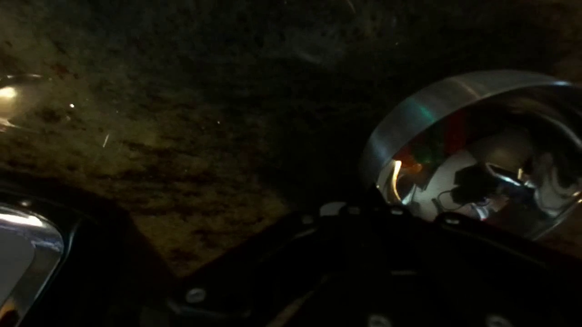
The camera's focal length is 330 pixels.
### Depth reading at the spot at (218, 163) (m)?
0.253 m

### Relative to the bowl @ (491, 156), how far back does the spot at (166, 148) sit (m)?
0.057 m

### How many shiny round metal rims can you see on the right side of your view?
Just one

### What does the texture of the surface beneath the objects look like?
Mottled, with dark blotchy stains

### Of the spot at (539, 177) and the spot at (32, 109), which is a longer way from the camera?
The spot at (32, 109)

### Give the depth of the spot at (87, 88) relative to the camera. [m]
0.208 m

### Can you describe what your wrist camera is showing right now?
I'm looking at a dim scene with a dark, mottled surface. A shiny, round metal object that looks like a bowl or cup is on the right, and part of another shiny object shows at the lower left. Dark gripper parts with screw-like fasteners cover the bottom of the view.

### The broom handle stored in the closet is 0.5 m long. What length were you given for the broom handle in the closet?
The broom handle is 0.5 m long.

